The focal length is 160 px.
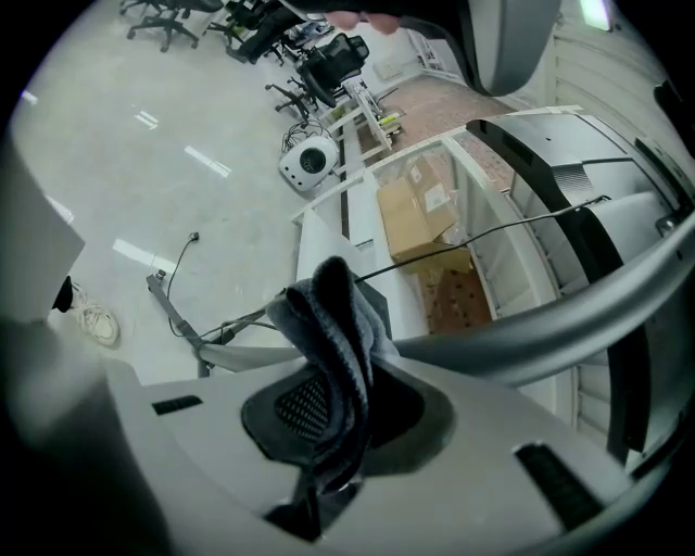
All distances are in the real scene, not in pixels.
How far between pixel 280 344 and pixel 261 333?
11.3 centimetres

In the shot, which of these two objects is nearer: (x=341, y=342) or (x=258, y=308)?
(x=341, y=342)

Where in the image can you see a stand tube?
(543, 331)

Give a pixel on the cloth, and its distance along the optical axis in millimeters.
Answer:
(328, 323), 76 millimeters

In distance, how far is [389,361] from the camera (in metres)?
0.087

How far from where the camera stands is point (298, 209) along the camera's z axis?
3.780 ft

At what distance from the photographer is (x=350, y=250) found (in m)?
1.281

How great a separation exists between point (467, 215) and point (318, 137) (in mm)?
1092

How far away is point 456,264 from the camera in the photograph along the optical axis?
52.4 centimetres

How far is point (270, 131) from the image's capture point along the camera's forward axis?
3.548 feet

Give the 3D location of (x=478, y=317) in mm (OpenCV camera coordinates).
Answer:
(759, 260, 823)

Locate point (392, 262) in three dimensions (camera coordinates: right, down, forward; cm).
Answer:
(13.9, -4.0, 54.2)

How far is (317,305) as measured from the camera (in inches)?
2.99

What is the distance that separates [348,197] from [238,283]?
1602 mm

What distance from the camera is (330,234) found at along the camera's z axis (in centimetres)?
109.3

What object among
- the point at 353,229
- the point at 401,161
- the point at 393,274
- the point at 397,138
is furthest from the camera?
the point at 397,138

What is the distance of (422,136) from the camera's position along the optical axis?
5.412 feet

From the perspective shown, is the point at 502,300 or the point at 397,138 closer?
the point at 502,300

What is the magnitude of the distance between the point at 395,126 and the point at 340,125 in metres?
0.719
